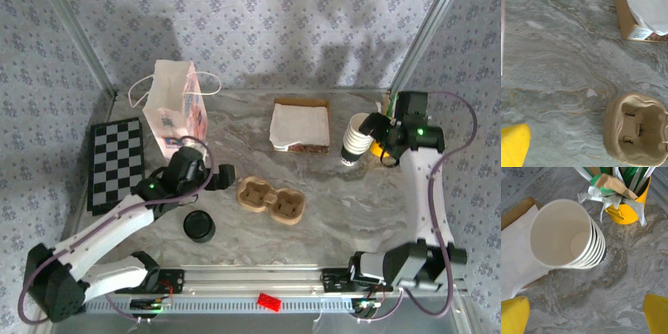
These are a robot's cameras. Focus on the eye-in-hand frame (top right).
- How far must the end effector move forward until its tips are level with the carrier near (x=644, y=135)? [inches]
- 4.7 inches
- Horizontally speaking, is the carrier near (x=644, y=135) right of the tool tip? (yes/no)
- Yes
